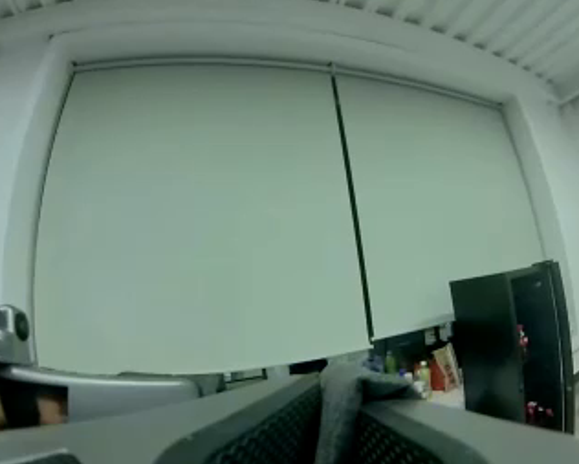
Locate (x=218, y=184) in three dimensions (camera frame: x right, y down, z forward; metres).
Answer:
(-0.369, -0.248, 1.434)

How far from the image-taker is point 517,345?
844 millimetres

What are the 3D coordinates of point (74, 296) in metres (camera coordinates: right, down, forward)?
(-1.060, 0.299, 1.182)

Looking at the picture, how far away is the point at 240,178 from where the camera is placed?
146.3cm

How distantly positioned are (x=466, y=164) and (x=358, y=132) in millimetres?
894

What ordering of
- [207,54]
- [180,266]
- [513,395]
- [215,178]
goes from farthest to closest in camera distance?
[207,54] > [215,178] > [180,266] > [513,395]

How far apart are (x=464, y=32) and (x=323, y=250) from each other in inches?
81.48

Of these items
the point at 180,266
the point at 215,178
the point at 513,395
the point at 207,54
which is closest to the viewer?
the point at 513,395

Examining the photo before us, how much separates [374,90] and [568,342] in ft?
6.314

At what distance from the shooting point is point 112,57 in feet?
4.896

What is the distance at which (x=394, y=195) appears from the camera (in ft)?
5.232

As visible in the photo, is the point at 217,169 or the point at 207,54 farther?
the point at 207,54

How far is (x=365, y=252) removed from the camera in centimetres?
147.3

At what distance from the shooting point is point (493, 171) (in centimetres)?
182.9

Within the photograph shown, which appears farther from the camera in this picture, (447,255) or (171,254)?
(447,255)

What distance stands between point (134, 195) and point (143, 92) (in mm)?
661

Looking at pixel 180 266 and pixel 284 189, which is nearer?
pixel 180 266

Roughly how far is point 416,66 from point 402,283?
1.572 m

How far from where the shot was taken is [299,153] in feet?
5.112

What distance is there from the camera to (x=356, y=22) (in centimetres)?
157.7

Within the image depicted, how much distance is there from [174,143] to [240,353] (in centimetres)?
113.7

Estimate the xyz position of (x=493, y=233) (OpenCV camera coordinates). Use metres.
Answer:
(1.466, 0.002, 1.673)

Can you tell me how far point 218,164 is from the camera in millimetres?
1462
